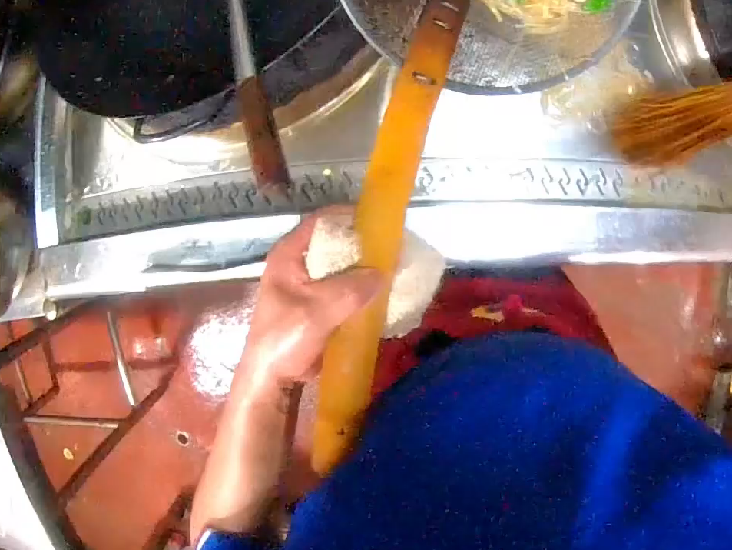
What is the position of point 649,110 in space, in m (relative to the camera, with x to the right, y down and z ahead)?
(0.295, -0.191, 0.431)

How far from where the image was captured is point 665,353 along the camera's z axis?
1.449m

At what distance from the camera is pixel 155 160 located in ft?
2.066

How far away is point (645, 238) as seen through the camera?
53.1 cm

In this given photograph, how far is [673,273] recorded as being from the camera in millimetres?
1553

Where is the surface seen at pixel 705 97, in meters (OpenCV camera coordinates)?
(0.327, -0.196, 0.369)

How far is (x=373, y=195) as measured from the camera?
0.327 metres

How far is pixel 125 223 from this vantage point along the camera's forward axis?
63.8 centimetres

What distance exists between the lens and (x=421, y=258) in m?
0.352

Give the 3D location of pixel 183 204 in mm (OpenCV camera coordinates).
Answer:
(-265, -99, 632)

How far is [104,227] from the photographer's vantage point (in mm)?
633

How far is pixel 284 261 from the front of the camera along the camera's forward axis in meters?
0.325

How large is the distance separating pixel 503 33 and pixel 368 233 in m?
0.224
